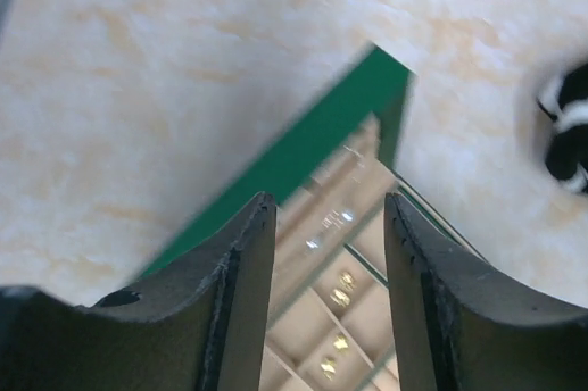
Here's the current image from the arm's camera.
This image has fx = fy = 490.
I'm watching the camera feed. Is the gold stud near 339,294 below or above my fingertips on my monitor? below
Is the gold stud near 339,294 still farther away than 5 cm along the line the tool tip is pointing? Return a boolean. true
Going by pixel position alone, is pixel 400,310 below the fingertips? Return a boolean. true
